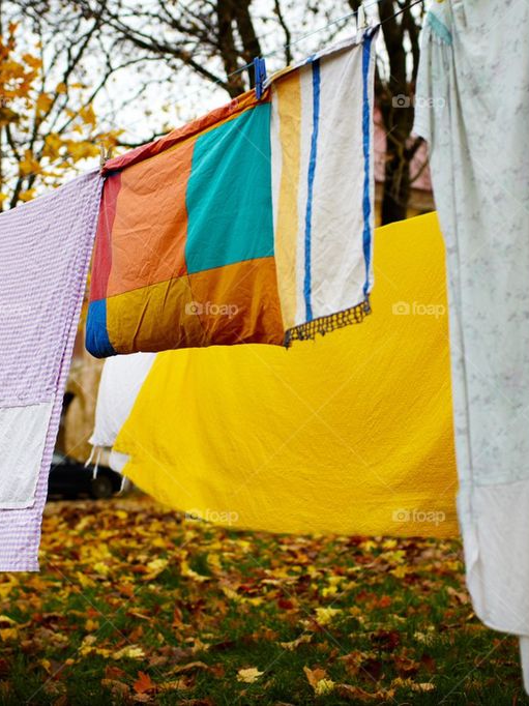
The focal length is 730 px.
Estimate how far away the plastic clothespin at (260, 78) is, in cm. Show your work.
Edge pixels: (258, 56), (261, 98)
Actual size: about 12.7 cm
Size in pixels = sqrt((261 - 258)^2 + (98 - 56)^2) = 42 px
Distance from the camera = focal length * actual size / size in pixels = 730 * 12.7 / 42 = 220.7 cm
